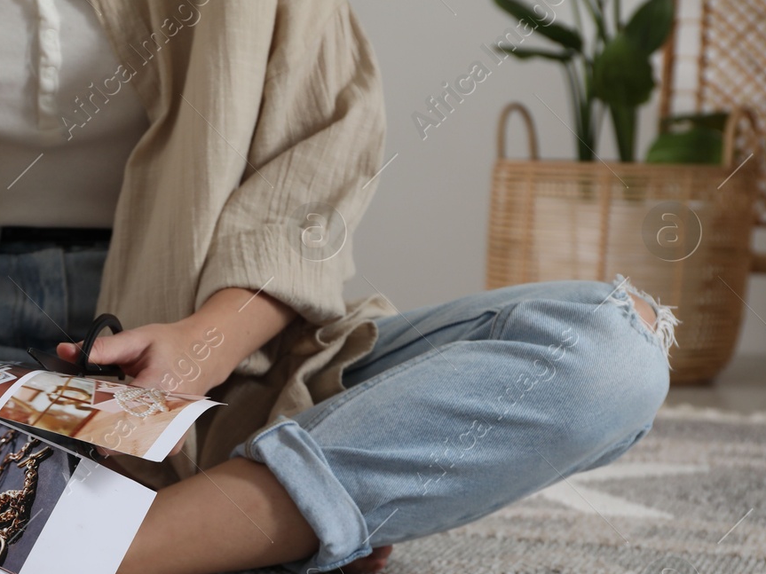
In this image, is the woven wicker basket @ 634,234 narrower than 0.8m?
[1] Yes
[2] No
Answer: 1
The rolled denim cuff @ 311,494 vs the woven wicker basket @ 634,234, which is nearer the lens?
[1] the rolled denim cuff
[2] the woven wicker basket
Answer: 1
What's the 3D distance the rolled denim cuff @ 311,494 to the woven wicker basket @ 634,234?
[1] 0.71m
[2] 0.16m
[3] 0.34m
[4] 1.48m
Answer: 4
